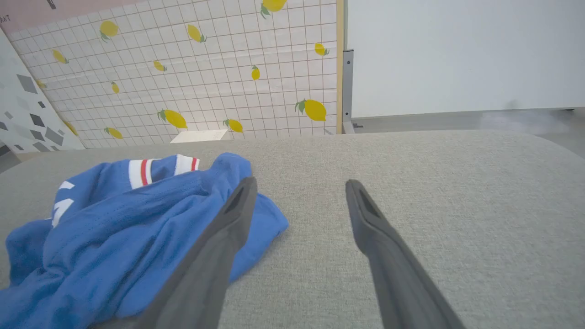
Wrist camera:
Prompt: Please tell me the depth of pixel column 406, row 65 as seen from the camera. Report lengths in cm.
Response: 91.1 cm

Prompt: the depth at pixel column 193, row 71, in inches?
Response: 32.3 in

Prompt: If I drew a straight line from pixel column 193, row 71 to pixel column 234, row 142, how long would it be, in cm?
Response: 57.9 cm

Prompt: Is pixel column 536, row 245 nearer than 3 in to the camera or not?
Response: no

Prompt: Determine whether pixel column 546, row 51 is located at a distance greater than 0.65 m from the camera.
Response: yes

